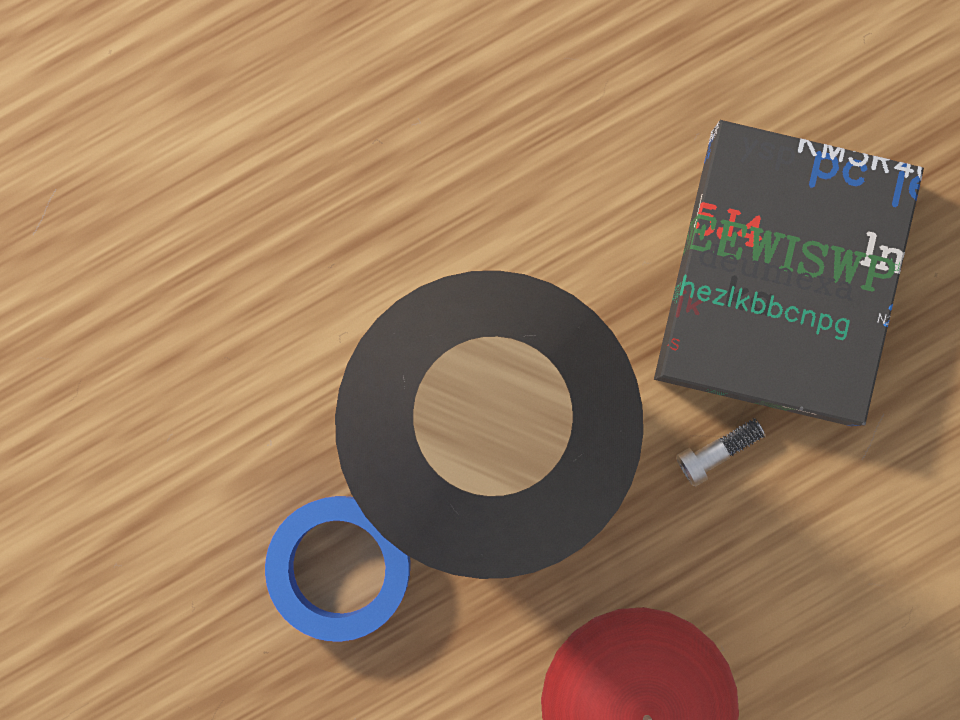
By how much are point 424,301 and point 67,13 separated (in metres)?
0.261

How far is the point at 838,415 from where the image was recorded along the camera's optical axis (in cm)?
64.8

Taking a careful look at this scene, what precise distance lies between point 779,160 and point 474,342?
30.1cm

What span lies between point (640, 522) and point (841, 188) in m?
0.130

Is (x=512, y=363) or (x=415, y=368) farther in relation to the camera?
(x=415, y=368)

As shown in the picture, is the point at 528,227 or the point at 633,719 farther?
the point at 528,227

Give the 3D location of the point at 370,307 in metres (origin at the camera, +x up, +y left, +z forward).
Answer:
(0.018, 0.037, 0.676)

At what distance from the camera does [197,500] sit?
673 millimetres

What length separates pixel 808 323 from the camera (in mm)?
650

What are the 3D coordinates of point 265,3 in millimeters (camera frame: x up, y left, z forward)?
(122, 74, 681)

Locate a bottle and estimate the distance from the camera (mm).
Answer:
(489, 424), 374 mm

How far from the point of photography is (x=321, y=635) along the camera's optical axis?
2.141 feet

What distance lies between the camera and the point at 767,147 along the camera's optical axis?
0.652 metres

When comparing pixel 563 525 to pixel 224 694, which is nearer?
pixel 563 525

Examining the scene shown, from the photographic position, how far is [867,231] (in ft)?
2.136

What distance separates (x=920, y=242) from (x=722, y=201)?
0.076 metres

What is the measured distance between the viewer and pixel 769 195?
651 millimetres

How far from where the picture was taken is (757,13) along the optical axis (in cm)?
68.1
